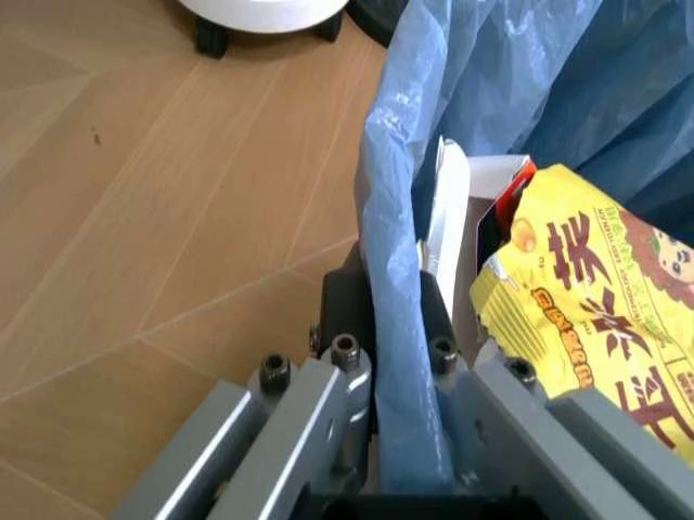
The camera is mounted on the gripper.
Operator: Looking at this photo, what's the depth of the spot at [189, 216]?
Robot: about 52.4 cm
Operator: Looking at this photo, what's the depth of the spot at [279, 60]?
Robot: about 68.1 cm
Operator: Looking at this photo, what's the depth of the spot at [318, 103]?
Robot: about 64.9 cm
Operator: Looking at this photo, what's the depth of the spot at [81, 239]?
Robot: about 48.7 cm
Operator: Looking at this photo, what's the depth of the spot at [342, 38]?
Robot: about 73.3 cm
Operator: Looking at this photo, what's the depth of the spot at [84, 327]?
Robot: about 44.2 cm
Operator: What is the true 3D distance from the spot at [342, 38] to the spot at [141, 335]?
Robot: about 56.8 cm
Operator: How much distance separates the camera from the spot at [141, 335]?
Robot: about 44.8 cm
